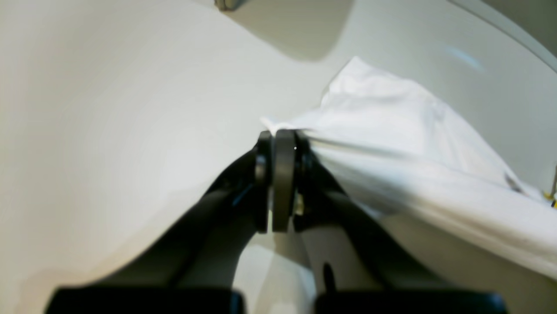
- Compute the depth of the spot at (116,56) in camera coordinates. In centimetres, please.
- About 26.4 centimetres
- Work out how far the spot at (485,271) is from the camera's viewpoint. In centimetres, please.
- About 24.4 centimetres
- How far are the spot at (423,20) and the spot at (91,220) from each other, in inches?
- About 21.3 inches
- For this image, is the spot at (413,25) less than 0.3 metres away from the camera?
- No
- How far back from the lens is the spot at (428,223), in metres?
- About 0.246 metres
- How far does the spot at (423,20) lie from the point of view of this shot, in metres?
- About 0.404 metres
